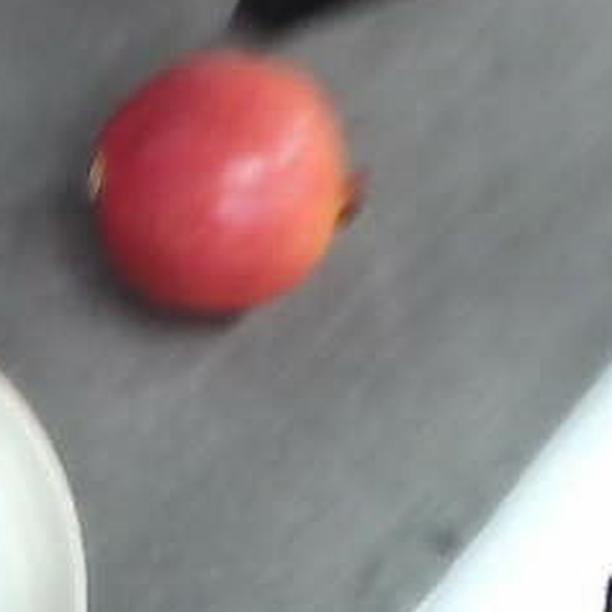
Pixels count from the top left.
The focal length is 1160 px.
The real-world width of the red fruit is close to 8 cm.
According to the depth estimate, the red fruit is 35 cm from the camera.
